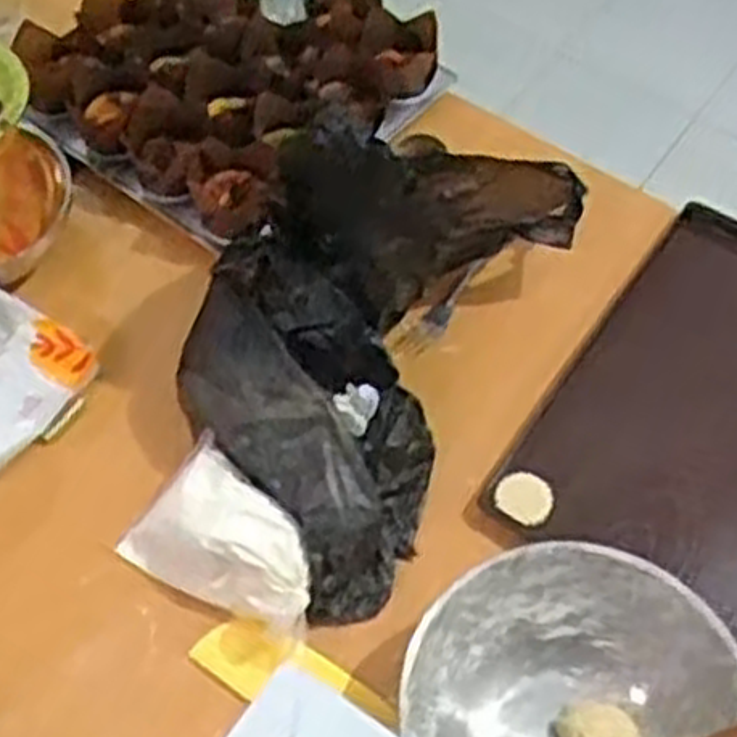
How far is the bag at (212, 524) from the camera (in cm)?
81.6
